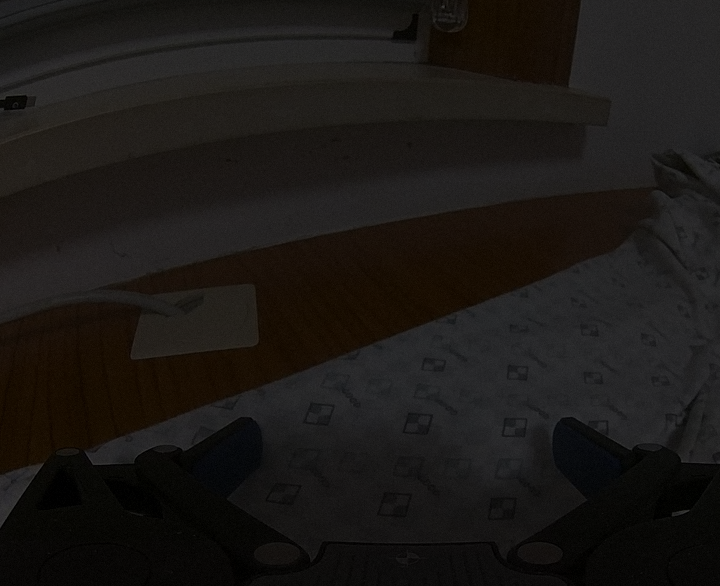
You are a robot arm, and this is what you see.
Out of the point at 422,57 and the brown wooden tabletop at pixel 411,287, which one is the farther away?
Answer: the point at 422,57
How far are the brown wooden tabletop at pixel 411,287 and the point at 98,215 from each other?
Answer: 0.193 m
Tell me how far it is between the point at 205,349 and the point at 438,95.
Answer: 0.201 m
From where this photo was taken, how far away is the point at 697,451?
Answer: 0.131 m
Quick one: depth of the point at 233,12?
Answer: 0.283 m
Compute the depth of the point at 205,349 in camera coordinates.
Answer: 0.211 m
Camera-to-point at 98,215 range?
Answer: 0.232 m
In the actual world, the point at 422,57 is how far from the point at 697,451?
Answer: 0.382 m
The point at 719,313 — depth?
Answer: 0.215 m
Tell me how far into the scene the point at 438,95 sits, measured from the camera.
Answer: 0.260 m
